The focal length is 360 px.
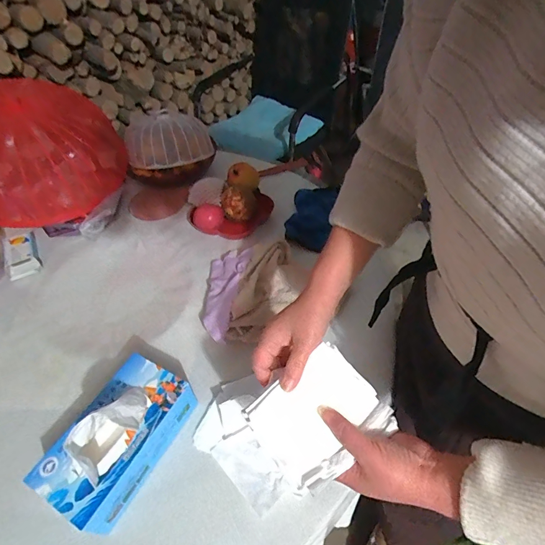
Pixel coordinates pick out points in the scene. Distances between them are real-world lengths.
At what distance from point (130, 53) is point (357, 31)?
87.4 cm

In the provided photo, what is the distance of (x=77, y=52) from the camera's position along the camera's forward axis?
41.65 inches

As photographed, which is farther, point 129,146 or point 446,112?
point 129,146

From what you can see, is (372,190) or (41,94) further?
(41,94)

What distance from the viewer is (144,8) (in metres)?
1.16

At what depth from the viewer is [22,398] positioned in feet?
1.95

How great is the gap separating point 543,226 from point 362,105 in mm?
1324

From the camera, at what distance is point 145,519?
498mm

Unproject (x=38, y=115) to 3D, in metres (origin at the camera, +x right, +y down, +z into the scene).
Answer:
(-0.516, -0.346, 0.784)

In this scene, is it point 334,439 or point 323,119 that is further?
point 323,119

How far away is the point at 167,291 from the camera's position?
2.528 ft

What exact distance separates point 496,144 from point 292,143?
1234 mm

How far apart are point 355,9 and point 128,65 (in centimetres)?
86.5

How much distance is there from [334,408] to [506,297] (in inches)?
9.01

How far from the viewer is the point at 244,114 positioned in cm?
158.3

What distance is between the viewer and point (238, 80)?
5.476 feet

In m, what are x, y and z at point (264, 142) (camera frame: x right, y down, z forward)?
(-0.035, -0.537, 1.471)

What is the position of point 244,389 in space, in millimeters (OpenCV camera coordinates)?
(-48, 201, 611)

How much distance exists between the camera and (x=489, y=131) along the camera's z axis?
0.709ft

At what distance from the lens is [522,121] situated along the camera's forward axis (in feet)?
0.66

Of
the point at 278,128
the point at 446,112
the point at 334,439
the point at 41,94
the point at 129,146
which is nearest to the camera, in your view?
the point at 446,112

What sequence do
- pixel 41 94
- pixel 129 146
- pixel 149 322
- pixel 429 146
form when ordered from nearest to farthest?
pixel 429 146 → pixel 149 322 → pixel 41 94 → pixel 129 146

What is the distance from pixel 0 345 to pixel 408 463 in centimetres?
72.1
